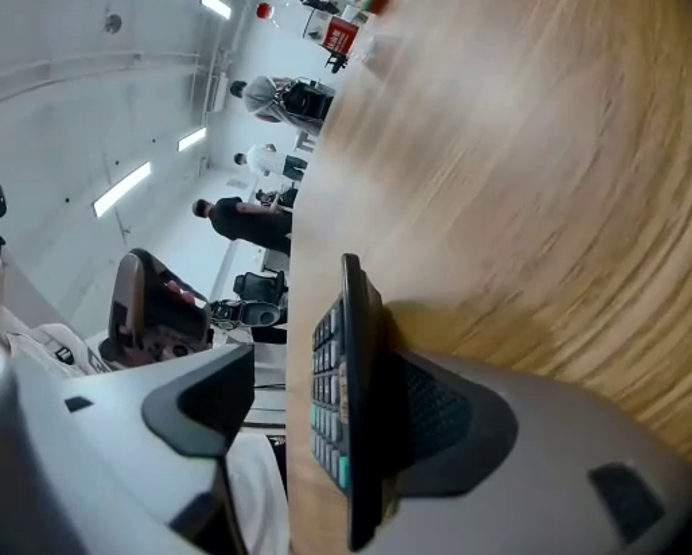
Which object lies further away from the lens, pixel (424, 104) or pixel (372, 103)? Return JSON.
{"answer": "pixel (372, 103)"}

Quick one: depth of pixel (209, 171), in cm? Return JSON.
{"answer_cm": 461}

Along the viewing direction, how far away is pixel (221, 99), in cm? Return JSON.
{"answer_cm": 323}

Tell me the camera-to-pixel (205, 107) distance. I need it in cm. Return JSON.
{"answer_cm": 299}

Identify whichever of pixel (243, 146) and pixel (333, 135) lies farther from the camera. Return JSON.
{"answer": "pixel (243, 146)"}

